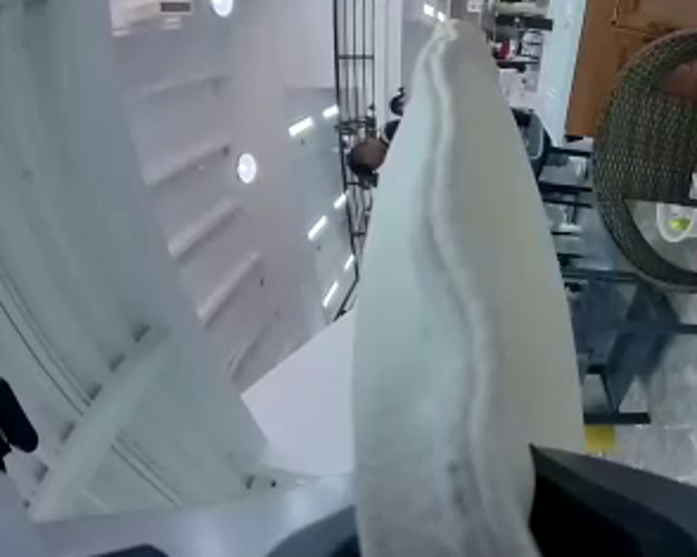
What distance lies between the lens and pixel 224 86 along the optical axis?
265.65 inches

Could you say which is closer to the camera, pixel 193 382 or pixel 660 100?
pixel 660 100

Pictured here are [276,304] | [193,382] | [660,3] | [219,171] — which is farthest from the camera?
[276,304]

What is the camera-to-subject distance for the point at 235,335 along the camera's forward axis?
7.47 metres

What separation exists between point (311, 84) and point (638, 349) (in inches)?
289.70

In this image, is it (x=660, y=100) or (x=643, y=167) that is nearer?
(x=660, y=100)

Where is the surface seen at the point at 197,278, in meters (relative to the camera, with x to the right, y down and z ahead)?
(-2.714, 0.000, 6.830)

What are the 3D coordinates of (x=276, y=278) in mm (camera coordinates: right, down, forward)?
(-1572, -1, 8301)

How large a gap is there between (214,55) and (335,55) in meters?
2.21

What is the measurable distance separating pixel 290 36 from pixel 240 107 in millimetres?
1607

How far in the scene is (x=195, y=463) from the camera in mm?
2646

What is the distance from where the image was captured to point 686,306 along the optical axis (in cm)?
102.8

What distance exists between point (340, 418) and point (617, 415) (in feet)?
10.09

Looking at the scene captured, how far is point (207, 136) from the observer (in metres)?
6.81

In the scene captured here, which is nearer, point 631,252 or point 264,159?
point 631,252

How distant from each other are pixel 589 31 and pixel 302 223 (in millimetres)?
8056

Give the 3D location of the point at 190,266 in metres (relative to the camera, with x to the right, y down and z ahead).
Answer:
(-2.793, -0.202, 6.694)

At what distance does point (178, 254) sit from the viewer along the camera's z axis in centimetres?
648.3

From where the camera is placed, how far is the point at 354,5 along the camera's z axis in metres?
5.91

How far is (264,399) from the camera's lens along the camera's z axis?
14.336 ft

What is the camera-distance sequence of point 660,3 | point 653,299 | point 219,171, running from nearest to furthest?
point 660,3 < point 653,299 < point 219,171

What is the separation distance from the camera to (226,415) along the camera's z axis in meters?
2.88

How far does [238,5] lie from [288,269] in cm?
528.0
